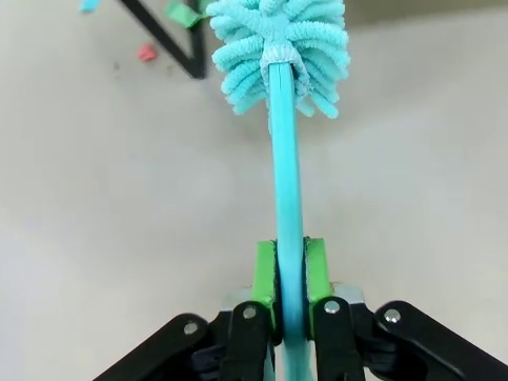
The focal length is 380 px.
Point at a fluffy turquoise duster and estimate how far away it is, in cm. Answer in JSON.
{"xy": [278, 9], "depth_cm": 14.4}
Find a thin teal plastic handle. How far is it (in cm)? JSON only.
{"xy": [280, 73], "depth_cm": 14.3}
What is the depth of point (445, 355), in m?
0.079
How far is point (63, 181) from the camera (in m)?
0.337
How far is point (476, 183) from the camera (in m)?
0.282
